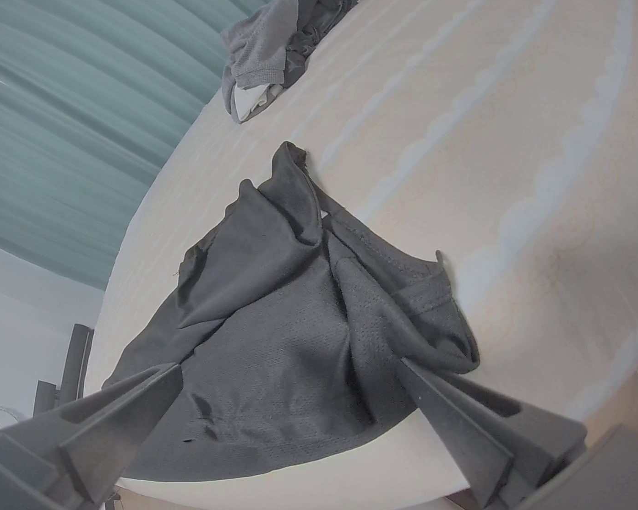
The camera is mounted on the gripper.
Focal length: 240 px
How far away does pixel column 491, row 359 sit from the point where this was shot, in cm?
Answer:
8.3
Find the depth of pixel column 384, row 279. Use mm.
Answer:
120
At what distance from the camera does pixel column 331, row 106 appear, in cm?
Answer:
22.2
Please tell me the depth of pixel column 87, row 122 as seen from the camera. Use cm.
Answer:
91.1
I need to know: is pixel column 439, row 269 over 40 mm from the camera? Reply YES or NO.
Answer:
YES.
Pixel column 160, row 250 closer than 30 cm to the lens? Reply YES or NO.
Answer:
NO.
